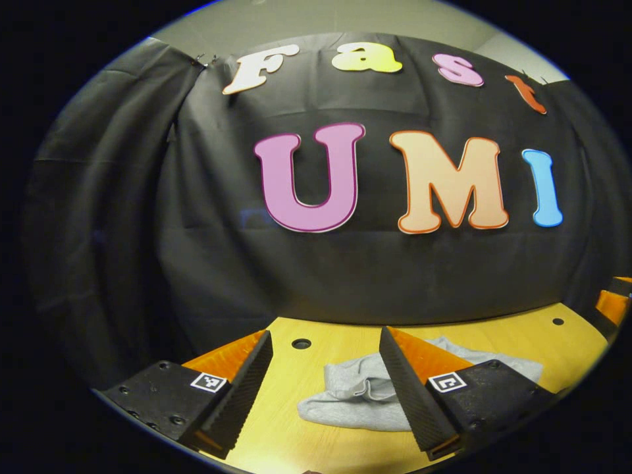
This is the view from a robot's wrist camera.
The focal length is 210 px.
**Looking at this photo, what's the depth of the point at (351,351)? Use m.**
It's about 0.436 m away.

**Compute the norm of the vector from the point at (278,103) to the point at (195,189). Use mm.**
It comes to 402 mm.

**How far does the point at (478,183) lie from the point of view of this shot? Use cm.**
The depth is 41.6 cm.

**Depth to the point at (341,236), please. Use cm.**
Approximately 53.1 cm.

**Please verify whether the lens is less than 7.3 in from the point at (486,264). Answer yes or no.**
No.

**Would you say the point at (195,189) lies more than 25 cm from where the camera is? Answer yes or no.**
Yes.

